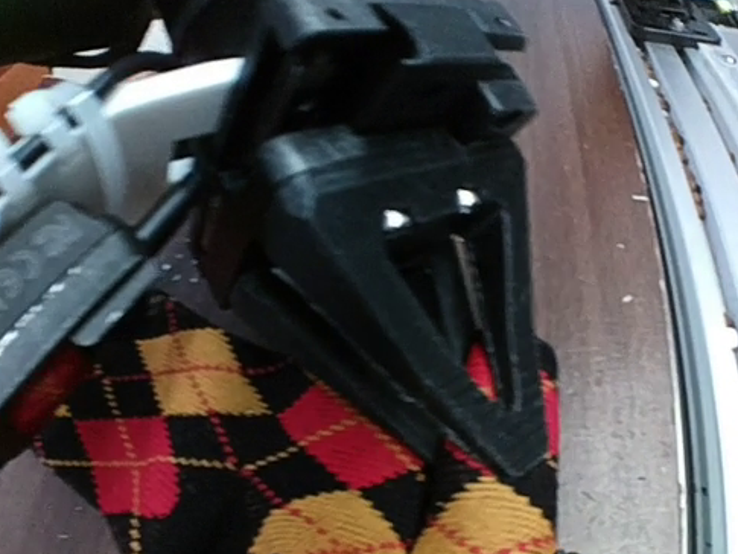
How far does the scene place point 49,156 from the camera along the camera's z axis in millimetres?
78

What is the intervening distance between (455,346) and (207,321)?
0.09 meters

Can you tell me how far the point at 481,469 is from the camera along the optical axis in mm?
104

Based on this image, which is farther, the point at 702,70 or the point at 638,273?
the point at 702,70

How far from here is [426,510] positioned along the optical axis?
0.353 feet

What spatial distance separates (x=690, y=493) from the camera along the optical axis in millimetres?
116

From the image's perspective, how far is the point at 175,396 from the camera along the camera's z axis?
0.503 ft

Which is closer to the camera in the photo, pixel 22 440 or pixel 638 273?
pixel 22 440

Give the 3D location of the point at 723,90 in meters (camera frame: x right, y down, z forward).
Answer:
(0.210, -0.119, 0.245)

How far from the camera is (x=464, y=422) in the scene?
0.10 metres

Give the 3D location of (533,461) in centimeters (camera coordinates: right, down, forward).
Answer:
(3.7, 4.1, 10.5)

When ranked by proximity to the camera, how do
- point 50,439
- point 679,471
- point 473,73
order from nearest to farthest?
1. point 473,73
2. point 679,471
3. point 50,439

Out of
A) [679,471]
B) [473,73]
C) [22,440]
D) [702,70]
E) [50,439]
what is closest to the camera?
[22,440]

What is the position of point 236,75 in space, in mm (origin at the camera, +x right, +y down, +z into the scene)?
(-26, -40, 94)

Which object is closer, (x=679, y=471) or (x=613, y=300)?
(x=679, y=471)

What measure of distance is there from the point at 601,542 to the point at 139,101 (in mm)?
150

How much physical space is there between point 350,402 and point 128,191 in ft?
0.23

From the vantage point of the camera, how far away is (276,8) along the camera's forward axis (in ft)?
0.26

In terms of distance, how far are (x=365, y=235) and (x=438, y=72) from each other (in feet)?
0.11

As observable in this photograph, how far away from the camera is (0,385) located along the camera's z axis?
0.07 metres

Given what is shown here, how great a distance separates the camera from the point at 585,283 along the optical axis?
17.0 centimetres

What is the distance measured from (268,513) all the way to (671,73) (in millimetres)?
318
